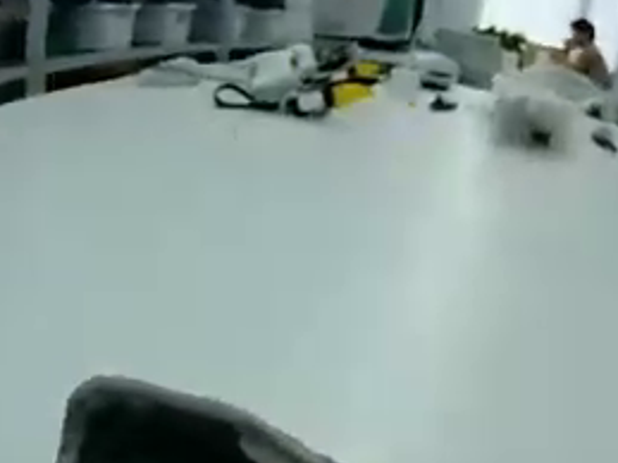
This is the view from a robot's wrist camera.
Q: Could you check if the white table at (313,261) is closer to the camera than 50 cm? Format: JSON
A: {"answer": true}
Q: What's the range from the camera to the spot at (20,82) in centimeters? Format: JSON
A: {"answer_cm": 232.9}
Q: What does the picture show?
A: A large white tabletop with a cluster of white, black and yellow items toward the far side, shelves with bins at the upper left, and a person in the background at the upper right.
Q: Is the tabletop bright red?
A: No, the tabletop is white.
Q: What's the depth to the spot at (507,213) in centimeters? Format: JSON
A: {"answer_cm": 42.6}
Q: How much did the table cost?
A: The photo can't show what the table cost.
